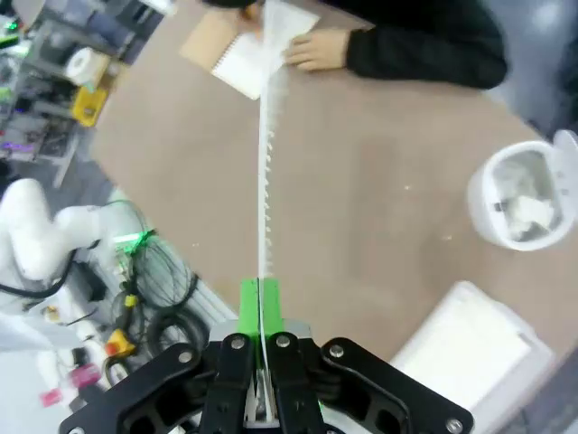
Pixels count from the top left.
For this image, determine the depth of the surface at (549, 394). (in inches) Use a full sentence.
Relative to the camera, the surface at (549, 394) sits at a depth of 41.7in.
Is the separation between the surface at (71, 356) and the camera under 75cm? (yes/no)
no
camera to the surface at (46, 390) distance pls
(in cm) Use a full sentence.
The surface at (46, 390) has a depth from the camera of 100.7cm.
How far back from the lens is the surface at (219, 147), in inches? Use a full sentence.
From the lens, the surface at (219, 147) is about 25.2in away.
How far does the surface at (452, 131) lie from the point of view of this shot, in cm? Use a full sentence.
From where the picture was taken, the surface at (452, 131) is about 48.1cm away.
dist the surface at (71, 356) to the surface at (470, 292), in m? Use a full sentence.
The surface at (71, 356) and the surface at (470, 292) sit about 1.266m from each other.
